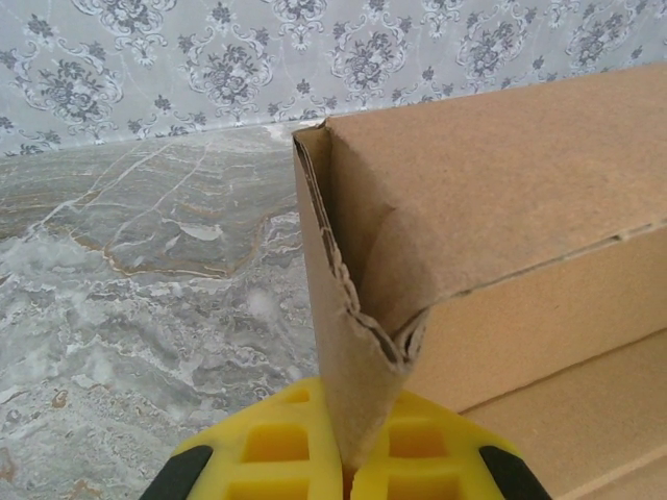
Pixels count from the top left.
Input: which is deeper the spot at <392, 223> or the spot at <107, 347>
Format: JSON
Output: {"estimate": "spot at <107, 347>"}
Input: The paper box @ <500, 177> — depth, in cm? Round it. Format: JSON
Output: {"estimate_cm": 8}
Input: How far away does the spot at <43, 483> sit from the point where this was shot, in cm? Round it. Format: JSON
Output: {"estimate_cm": 18}
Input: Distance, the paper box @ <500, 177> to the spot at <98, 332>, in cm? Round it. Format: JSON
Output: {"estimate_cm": 23}
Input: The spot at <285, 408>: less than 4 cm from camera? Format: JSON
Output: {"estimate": false}
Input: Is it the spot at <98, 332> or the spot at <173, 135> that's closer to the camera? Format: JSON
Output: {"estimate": "spot at <98, 332>"}
